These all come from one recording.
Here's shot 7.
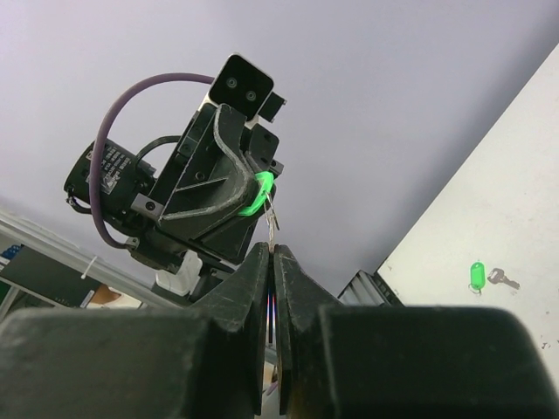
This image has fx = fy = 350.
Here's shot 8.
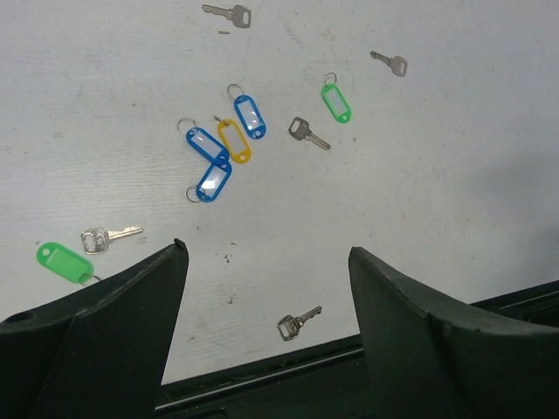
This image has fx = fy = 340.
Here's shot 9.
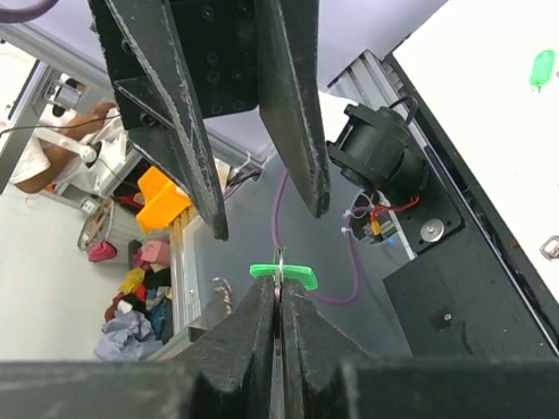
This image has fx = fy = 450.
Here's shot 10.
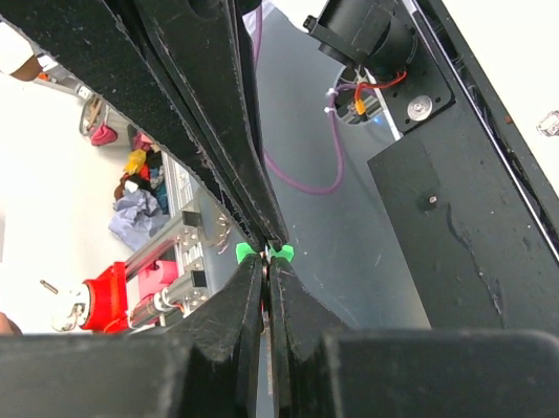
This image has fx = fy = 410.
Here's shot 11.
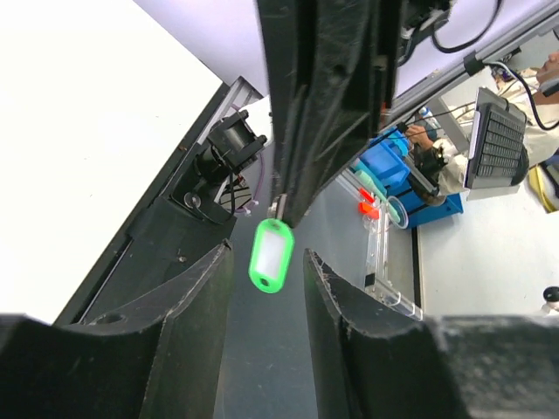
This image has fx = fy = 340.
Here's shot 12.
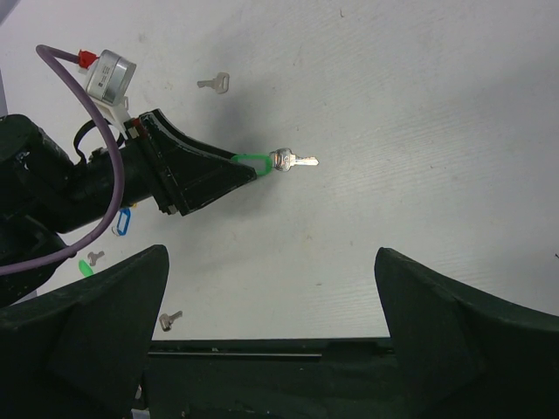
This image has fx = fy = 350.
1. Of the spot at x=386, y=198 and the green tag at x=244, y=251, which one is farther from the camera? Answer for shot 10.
the spot at x=386, y=198
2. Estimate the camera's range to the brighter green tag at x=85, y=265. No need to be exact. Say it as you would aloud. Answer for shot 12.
six hundred ten millimetres
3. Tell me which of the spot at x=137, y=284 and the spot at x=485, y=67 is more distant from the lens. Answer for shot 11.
the spot at x=485, y=67
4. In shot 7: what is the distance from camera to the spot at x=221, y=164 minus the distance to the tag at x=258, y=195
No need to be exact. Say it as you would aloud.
sixty-seven millimetres
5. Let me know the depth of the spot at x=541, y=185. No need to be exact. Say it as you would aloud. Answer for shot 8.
four hundred ninety-one millimetres
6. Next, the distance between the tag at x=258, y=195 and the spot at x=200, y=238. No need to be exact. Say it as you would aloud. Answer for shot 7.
sixty-six millimetres
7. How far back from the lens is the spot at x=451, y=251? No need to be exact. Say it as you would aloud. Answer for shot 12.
two hundred eighty-eight millimetres
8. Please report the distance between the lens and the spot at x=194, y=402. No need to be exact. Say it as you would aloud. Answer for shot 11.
eighty-eight millimetres
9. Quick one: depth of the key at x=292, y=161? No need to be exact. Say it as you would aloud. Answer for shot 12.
three hundred sixty-seven millimetres
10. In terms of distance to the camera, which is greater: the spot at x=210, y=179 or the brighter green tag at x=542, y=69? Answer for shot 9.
the brighter green tag at x=542, y=69
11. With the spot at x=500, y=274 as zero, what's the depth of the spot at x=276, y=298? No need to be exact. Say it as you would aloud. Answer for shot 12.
one hundred twenty-one millimetres
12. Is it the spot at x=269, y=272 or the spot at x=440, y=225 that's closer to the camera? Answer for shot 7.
the spot at x=269, y=272
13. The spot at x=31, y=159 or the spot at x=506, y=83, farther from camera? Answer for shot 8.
the spot at x=506, y=83
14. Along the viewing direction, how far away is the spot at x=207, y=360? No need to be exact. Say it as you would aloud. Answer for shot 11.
one hundred three millimetres
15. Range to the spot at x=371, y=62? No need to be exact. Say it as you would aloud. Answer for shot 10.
four hundred fifty-six millimetres
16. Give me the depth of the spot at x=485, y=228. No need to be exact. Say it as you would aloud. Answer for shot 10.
four hundred four millimetres
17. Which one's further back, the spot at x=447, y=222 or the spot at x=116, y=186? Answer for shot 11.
the spot at x=447, y=222
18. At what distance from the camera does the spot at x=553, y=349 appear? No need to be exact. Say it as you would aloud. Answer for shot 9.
four hundred millimetres
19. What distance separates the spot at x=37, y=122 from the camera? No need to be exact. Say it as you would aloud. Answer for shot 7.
six hundred sixty-seven millimetres
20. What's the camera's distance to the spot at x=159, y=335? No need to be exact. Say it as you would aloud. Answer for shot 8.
one hundred seventeen millimetres
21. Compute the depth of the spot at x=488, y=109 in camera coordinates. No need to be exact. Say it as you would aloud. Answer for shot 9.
five hundred fifty-two millimetres
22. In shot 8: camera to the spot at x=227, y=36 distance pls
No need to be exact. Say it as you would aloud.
three hundred sixty-three millimetres
